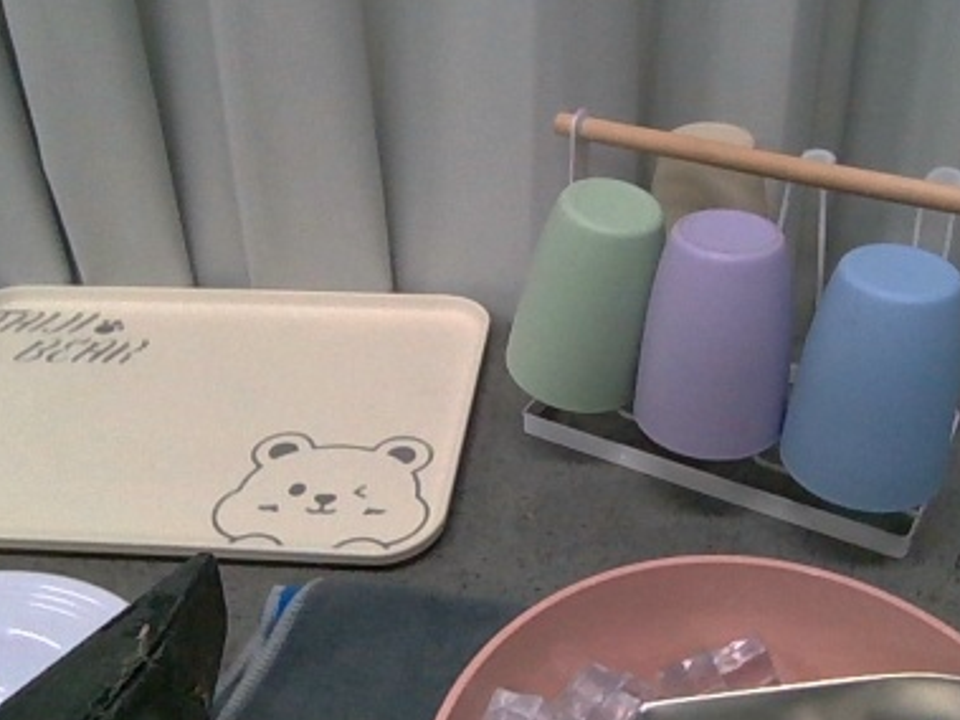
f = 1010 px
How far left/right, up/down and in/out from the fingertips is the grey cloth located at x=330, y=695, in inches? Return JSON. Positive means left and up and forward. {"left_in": 3.8, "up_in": -10.5, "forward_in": 8.6}
